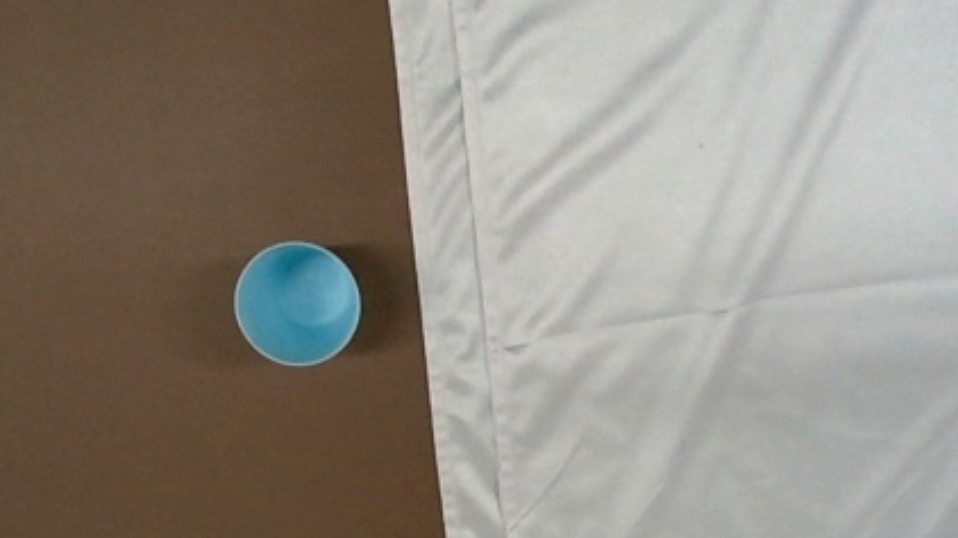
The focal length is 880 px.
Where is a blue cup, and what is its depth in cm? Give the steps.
Position in the image: (296, 298)
Edges: (253, 259), (341, 348)
Size in pixels = sqrt((341 - 253)**2 + (348 - 259)**2) = 125 px
Real size ~ 8.2 cm
Distance from the camera = focal length * real size / size in pixels = 880 * 8.2 / 125 = 57.7 cm
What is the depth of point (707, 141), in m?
0.599
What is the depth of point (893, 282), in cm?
61.3
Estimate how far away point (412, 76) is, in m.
0.594
